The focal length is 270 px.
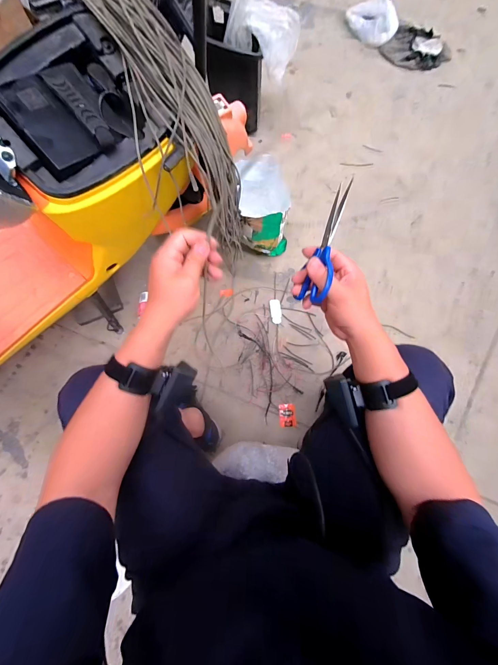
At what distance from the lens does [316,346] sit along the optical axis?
94.1cm

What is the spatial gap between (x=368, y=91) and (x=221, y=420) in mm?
1675

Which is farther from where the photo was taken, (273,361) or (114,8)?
(273,361)

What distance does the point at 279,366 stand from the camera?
927mm

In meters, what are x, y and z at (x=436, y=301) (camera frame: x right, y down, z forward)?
(0.707, -0.115, 1.016)

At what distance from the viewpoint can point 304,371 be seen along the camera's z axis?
91.7cm

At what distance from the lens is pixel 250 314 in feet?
3.199

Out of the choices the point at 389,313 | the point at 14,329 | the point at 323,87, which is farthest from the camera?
the point at 323,87

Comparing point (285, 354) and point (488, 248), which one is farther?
point (488, 248)

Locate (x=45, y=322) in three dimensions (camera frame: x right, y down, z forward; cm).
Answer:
(-56.5, -2.9, 75.1)

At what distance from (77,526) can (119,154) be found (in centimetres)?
55.3

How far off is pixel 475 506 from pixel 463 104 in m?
1.772

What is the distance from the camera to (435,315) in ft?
3.296

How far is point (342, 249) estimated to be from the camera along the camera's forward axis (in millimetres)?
1080

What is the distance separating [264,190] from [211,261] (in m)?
0.752

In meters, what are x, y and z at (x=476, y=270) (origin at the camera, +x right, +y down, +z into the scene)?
(0.881, -0.241, 1.045)

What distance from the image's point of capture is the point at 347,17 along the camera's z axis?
1438 millimetres

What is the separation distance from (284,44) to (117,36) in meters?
0.817

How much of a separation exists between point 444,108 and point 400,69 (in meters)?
0.330

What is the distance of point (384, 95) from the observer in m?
1.311

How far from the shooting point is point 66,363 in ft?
3.198

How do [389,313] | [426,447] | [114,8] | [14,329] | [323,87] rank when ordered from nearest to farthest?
1. [426,447]
2. [114,8]
3. [14,329]
4. [389,313]
5. [323,87]

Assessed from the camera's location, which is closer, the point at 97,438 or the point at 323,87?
the point at 97,438
